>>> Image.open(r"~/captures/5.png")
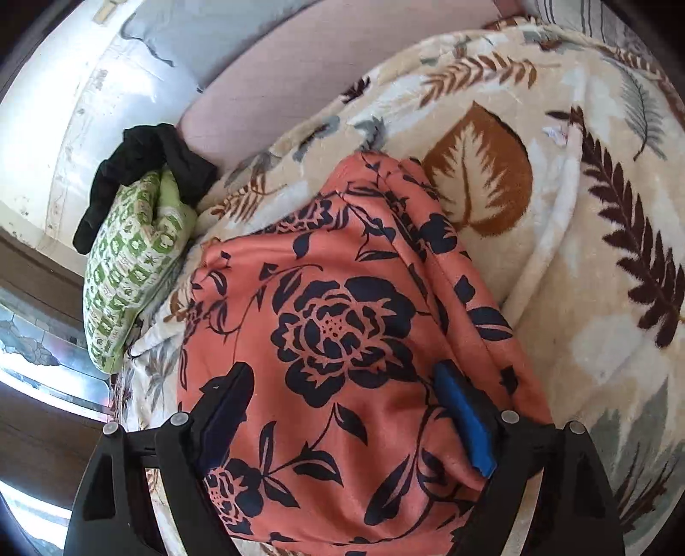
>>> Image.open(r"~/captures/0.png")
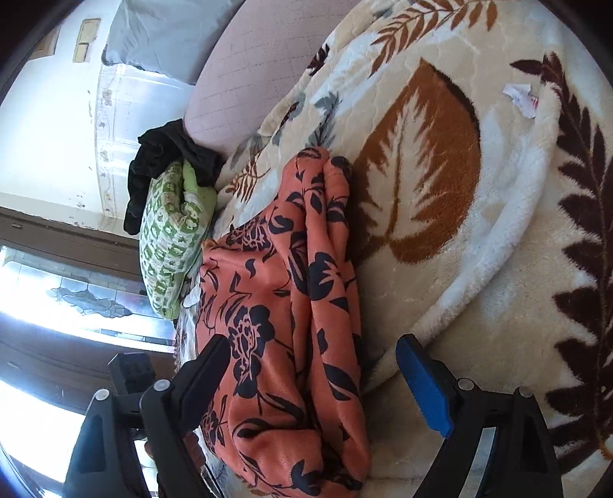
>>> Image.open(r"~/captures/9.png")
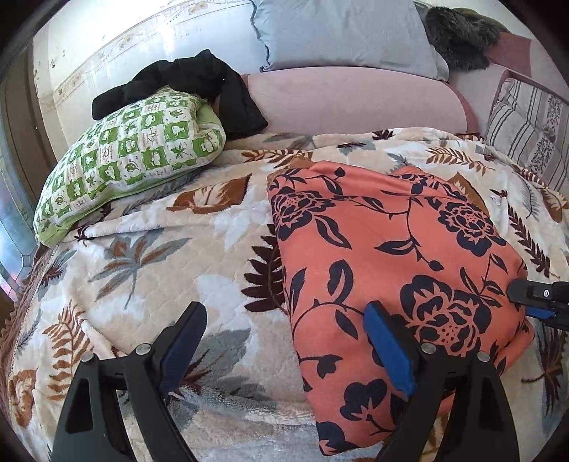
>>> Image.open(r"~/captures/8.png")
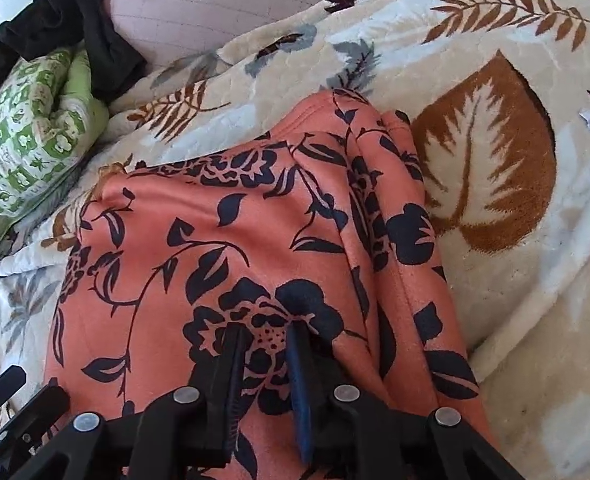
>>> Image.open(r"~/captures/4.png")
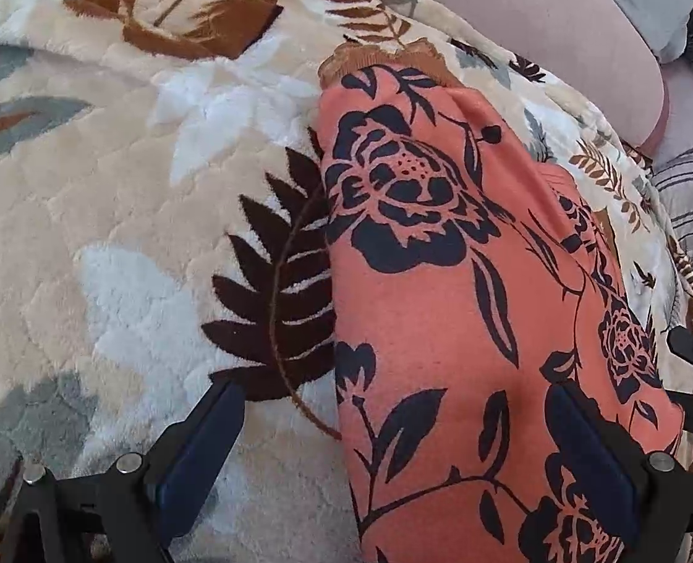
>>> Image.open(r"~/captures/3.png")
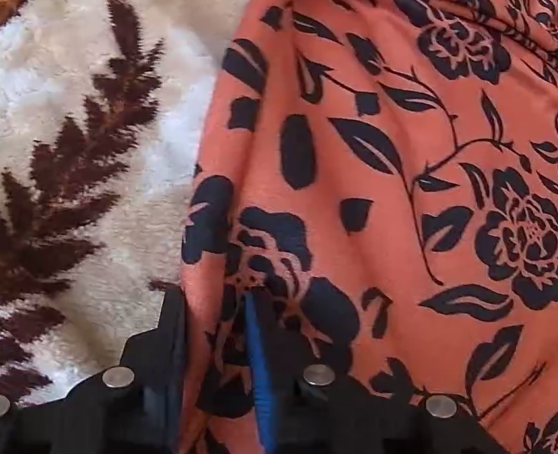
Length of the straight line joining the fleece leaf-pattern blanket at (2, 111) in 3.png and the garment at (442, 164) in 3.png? 18.6 centimetres
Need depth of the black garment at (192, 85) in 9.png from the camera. 37.9 centimetres
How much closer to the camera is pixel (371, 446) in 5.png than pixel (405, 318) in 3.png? 5.1 centimetres
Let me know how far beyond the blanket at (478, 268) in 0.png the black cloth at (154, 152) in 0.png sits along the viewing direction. 34.8 centimetres
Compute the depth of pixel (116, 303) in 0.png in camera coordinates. 90.5 centimetres
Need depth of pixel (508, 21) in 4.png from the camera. 33.7 centimetres
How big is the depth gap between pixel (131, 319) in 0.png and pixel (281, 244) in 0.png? 79.2 centimetres
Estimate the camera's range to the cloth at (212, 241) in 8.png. 14.8 centimetres
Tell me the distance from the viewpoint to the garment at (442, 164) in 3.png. 16.9 centimetres
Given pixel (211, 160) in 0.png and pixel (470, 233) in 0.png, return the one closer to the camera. Pixel (470, 233) in 0.png
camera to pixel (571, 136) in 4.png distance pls 37.9 centimetres
